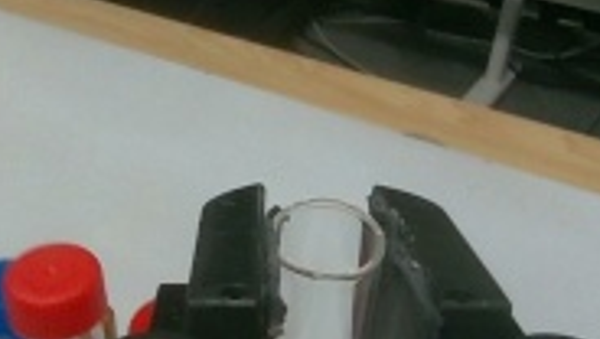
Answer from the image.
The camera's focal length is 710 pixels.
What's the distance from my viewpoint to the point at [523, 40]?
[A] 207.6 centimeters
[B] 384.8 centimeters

[A] 207.6 centimeters

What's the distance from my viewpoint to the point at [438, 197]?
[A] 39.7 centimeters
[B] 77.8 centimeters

[A] 39.7 centimeters

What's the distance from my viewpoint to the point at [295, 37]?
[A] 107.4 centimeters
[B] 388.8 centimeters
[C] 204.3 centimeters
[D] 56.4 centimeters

[C] 204.3 centimeters

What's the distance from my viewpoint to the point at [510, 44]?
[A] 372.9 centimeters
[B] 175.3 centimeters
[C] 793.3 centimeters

[B] 175.3 centimeters

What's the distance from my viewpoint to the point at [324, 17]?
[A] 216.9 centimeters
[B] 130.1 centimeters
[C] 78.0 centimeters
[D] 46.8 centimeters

[A] 216.9 centimeters

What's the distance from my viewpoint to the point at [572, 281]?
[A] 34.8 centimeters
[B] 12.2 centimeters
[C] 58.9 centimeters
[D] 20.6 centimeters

[A] 34.8 centimeters

